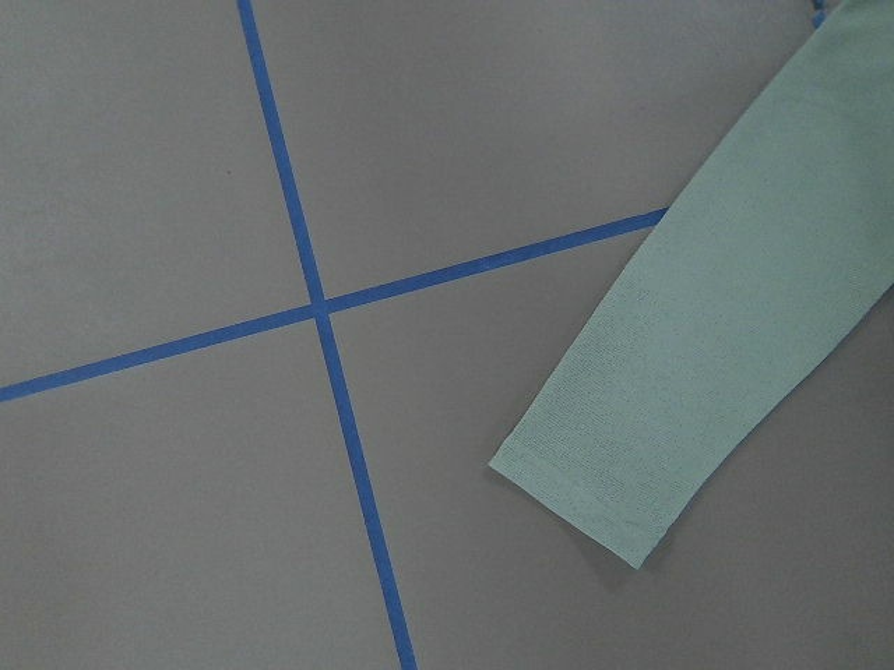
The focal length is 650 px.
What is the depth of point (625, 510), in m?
0.42
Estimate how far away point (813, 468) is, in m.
0.43
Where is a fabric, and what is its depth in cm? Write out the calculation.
Location: (768, 258)
Endpoints: (666, 214), (834, 347)
Apparent span = √((834 - 666)² + (347 - 214)²) = 214 px
Physical span ≈ 14.2 cm
Distance = focal length · physical span / apparent span = 650 · 14.2 / 214 = 43.1 cm
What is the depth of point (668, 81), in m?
0.46
